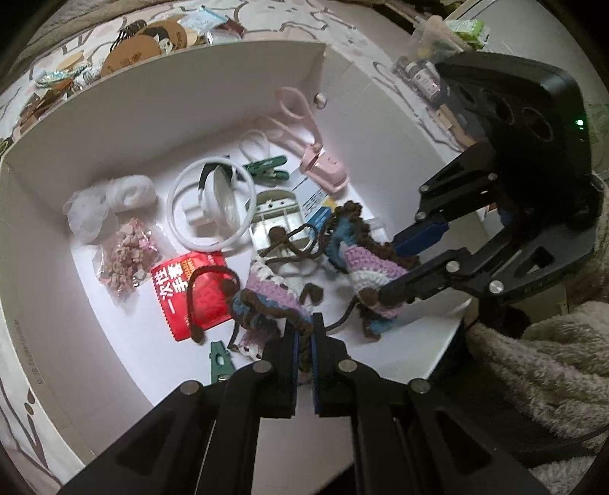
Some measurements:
Which sits further from the lens, the point at column 426, row 374 or the red packet at column 210, row 302?
The red packet at column 210, row 302.

What's the camera depth reading for the point at column 443, row 102, in inches? A rough figure will do.
About 17 in.

What distance is there between the red packet at column 210, row 302 and the point at column 426, row 374, in inches? A rough figure will do.
About 6 in.

Give me the direct distance from the point at column 227, row 335 to the point at column 174, row 354. Report lengths in inches. A rough figure will do.
About 2 in.

Between the point at column 443, row 102 and the point at column 385, row 179, how far is it, in inches? A rough figure will do.
About 19 in.

Need depth of the point at column 230, row 176 from the camera. Report lengths in inches. A rough figure will do.
About 8 in.

Let me know the depth of the point at column 460, row 199. Report lengths in inches. A rough figure will do.
About 5 in.

